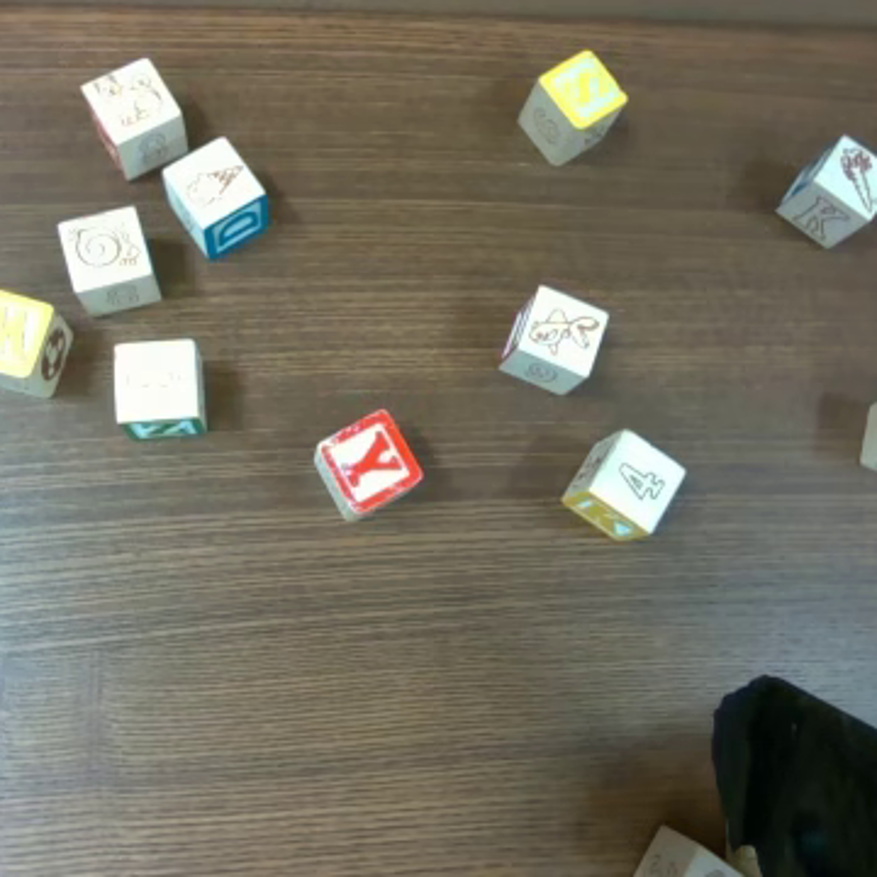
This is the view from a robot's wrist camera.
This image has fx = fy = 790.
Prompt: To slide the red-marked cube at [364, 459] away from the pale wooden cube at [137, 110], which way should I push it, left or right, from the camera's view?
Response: right

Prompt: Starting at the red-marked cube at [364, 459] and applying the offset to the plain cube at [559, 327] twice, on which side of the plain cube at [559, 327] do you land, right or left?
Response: right

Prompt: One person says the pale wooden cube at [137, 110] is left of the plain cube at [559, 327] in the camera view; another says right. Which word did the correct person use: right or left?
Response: left

